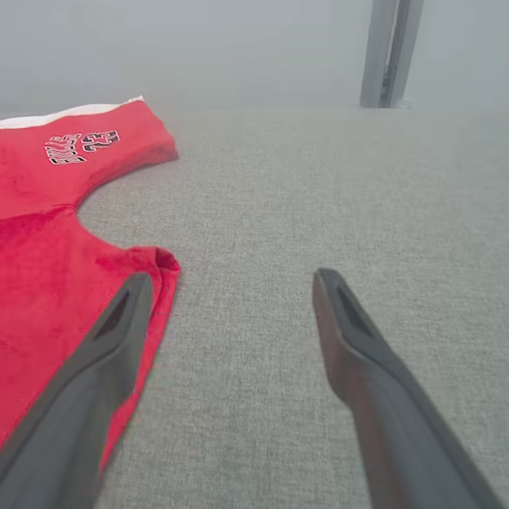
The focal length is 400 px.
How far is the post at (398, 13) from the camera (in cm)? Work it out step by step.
Real size: about 6.8 cm
Endpoints: (371, 10), (420, 16)
Apparent size = sqrt((420 - 371)^2 + (16 - 10)^2) = 49 px
Distance = focal length * real size / apparent size = 400 * 6.8 / 49 = 55.5 cm
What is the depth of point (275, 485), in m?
0.150
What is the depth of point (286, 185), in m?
0.279
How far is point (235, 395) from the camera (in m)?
0.174
